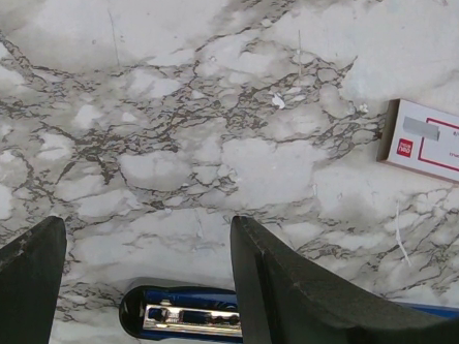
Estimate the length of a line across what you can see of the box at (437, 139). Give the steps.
Real size ≈ 3.9 cm
Edges: (428, 175), (445, 113)
Size in the image = √((445 - 428)² + (175 - 113)²) = 64 px
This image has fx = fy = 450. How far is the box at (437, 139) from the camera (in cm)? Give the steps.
Distance = focal length × real size / size in the image = 450 × 3.9 / 64 = 27.4 cm
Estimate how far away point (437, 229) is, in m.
0.283
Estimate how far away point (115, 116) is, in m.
0.250
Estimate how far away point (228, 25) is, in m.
0.260
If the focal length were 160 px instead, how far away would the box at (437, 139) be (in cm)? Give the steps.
Distance = focal length × real size / size in the image = 160 × 3.9 / 64 = 9.8 cm
